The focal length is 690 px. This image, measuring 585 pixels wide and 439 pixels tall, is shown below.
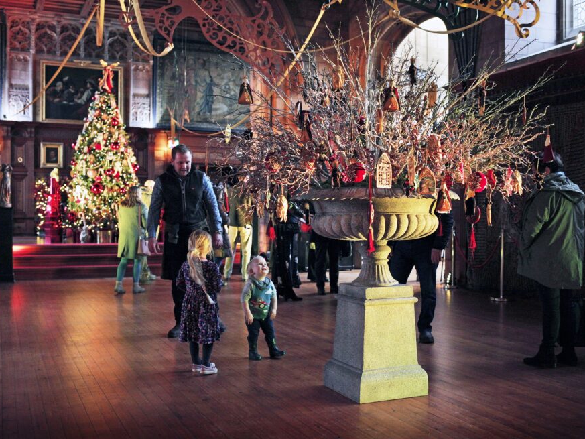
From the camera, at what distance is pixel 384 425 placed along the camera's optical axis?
3.32 meters

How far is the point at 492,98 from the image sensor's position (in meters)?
9.04

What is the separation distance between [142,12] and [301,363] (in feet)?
47.4

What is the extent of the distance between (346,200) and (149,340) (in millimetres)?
2565

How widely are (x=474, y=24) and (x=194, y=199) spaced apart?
8.77 ft

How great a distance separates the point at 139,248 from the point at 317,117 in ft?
17.3

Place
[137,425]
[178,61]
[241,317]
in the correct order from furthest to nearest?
[178,61], [241,317], [137,425]

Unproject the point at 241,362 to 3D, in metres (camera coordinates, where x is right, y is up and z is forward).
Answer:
(-0.35, -0.99, 4.74)

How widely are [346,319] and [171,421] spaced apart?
1.13m

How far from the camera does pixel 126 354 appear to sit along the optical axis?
4.99 m

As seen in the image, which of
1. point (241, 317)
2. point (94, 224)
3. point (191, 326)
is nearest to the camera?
point (191, 326)

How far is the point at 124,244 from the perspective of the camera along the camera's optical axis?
8756 mm

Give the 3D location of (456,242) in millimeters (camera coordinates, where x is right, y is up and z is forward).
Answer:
(2280, -316, 9616)

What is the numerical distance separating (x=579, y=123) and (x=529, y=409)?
16.9 feet

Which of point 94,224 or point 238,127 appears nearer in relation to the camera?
point 94,224

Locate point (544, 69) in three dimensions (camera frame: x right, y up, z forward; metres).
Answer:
(2.99, 1.78, 8.24)

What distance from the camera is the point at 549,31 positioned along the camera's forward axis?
915 cm

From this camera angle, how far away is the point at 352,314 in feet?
12.7

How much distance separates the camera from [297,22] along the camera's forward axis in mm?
12714

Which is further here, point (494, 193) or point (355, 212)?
point (494, 193)

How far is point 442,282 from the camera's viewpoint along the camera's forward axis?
33.0ft

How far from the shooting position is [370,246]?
3648 mm
